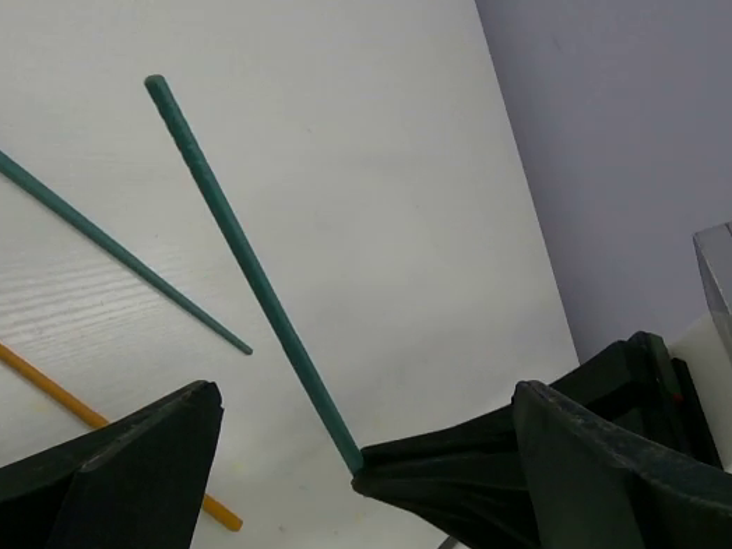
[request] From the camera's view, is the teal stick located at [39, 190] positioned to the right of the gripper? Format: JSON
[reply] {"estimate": false}
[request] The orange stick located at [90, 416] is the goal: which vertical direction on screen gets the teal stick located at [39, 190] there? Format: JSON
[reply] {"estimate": "down"}
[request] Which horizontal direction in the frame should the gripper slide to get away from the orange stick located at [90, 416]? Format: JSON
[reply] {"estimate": "right"}
